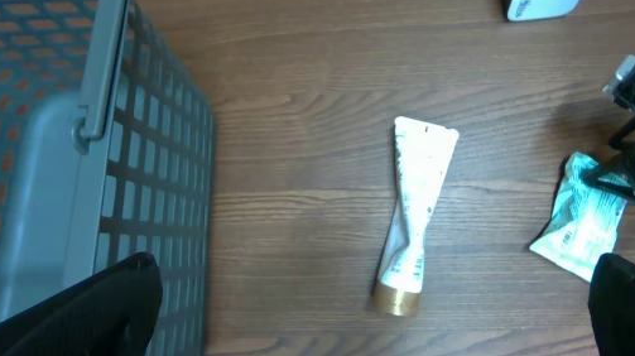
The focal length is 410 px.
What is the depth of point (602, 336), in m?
0.084
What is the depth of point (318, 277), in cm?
46.7
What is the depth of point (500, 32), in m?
0.538
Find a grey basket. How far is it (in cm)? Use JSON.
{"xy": [90, 124], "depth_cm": 22.7}
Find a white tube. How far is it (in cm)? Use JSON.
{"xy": [423, 140], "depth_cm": 47.0}
